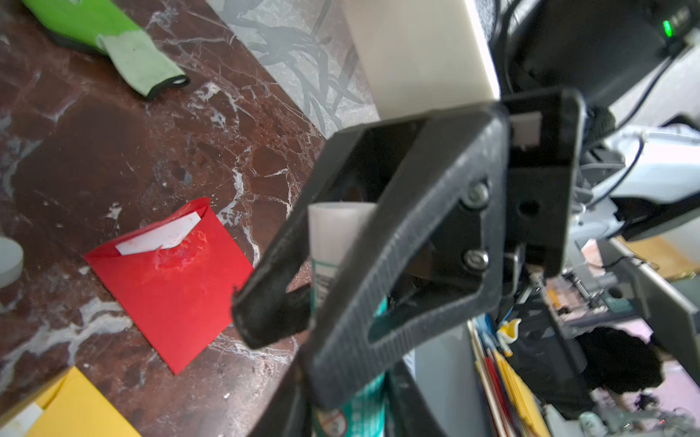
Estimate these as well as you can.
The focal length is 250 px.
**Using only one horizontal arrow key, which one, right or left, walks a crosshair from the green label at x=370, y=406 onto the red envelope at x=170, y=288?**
left

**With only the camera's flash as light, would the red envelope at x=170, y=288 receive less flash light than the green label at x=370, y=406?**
yes

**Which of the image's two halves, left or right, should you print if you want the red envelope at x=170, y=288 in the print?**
left

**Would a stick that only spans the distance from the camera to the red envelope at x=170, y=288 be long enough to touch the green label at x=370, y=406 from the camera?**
yes

